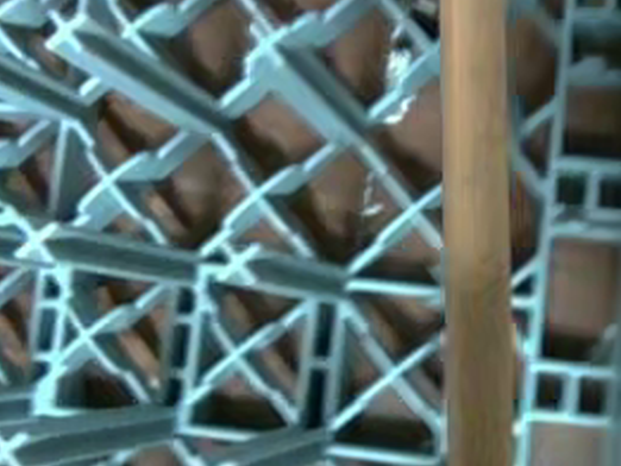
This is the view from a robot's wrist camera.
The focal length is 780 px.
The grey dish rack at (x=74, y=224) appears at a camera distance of 11.7 inches.
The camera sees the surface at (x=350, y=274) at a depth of 10.3 inches.
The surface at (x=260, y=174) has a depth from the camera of 11.0 inches.
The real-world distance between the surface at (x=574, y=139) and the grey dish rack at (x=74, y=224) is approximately 6.9 inches.
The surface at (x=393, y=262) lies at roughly 10.3 inches from the camera.
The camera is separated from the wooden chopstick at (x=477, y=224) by 4.0 inches.
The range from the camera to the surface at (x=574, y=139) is 9.9 inches.
